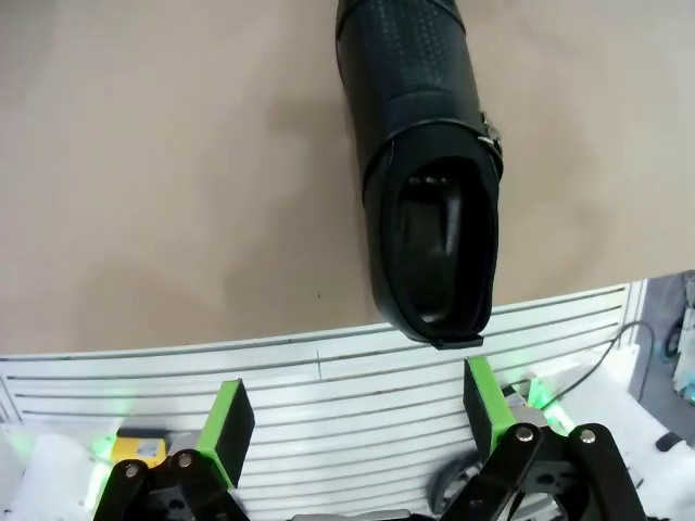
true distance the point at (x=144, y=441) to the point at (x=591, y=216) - 56.5 cm
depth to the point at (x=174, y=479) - 8.3 cm
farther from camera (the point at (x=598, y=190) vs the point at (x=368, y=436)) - the point at (x=368, y=436)
